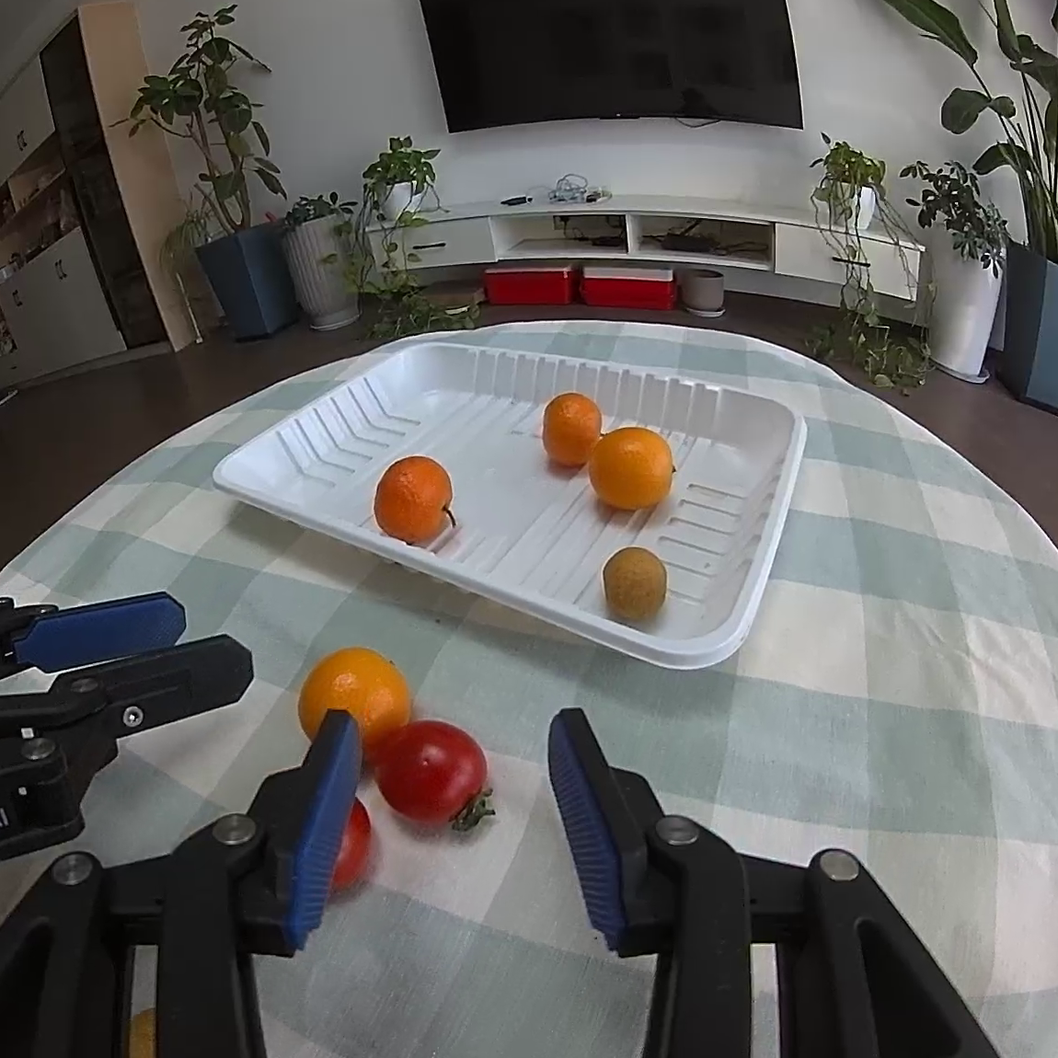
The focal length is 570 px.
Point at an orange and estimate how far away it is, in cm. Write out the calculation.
Location: (356, 695)
Edge pixels: (302, 686), (412, 709)
Apparent size = √((412 − 302)² + (709 − 686)²) = 112 px
Real size ≈ 3.6 cm
Distance = focal length × real size / apparent size = 570 × 3.6 / 112 = 18.3 cm
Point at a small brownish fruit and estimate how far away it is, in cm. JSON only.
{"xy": [635, 583], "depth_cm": 19.4}
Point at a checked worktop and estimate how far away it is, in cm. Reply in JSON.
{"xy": [911, 726], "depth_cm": 14.5}
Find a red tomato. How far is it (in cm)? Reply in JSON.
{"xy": [430, 769], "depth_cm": 15.2}
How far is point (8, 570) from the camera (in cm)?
32.6
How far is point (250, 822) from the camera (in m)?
0.080
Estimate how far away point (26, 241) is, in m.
2.604
